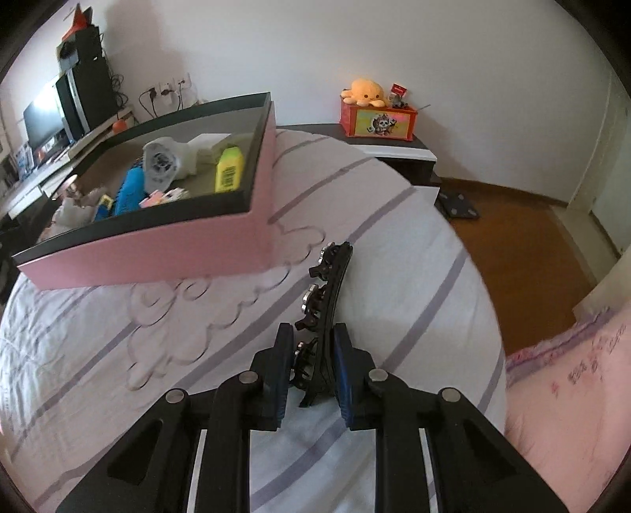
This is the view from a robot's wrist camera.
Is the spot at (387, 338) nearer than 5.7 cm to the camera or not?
No.
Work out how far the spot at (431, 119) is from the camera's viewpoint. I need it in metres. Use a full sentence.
Seen from the camera, the spot at (431, 119) lies at a depth of 1.045 m.
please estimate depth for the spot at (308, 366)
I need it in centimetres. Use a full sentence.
The spot at (308, 366) is at a depth of 10.6 cm.
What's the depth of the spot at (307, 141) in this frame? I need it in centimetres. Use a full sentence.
The spot at (307, 141) sits 25.3 cm from the camera.
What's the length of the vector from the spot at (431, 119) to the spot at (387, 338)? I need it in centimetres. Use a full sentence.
Taking depth into account, the spot at (431, 119) and the spot at (387, 338) are 142.9 cm apart.
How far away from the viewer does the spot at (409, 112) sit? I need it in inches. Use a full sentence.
The depth of the spot at (409, 112) is 33.3 in.
